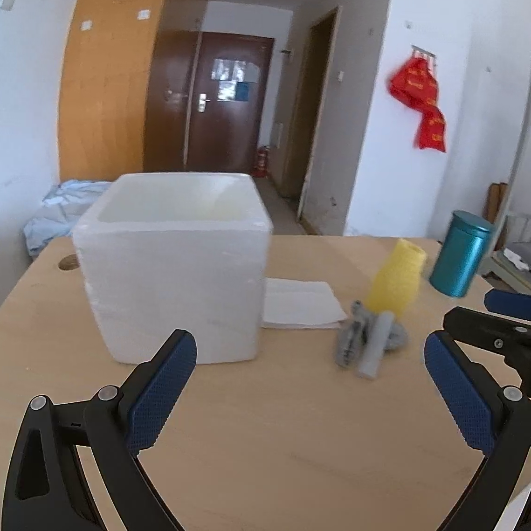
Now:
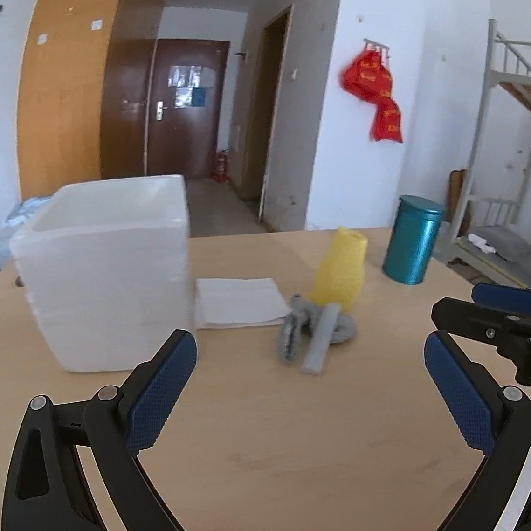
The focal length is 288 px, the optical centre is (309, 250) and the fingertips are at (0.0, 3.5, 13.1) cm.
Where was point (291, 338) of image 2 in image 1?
[351, 343]
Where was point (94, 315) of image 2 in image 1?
[160, 310]
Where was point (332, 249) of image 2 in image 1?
[390, 260]
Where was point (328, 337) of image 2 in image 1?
[383, 344]
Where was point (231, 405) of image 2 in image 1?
[290, 404]
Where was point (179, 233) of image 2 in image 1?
[262, 237]
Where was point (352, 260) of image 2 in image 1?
[409, 271]
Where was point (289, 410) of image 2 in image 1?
[344, 411]
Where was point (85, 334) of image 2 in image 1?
[145, 328]
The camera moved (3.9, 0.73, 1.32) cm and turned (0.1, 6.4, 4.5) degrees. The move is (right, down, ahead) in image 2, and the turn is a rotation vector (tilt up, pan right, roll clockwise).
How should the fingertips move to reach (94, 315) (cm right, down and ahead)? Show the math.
In image 1: (160, 310)
Lens distortion: too large to triangulate
Depth by eye ≈ 20.1 cm
Right of the camera ≈ -19.3 cm
Down from the camera ≈ 5.9 cm
From the fingertips = (right, down, depth) − fingertips = (-19.3, 5.9, 20.1) − (0.0, 3.5, 13.1) = (-19.3, 2.4, 7.0) cm
Would closing now pinch that exact spot? no
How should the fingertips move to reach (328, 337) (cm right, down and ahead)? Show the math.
In image 1: (383, 344)
Lens distortion: too large to triangulate
Depth by eye ≈ 32.8 cm
Right of the camera ≈ 2.3 cm
Down from the camera ≈ 10.3 cm
From the fingertips = (right, down, depth) − fingertips = (2.3, 10.3, 32.8) − (0.0, 3.5, 13.1) = (2.3, 6.8, 19.7) cm
Would closing now pinch that exact spot? no
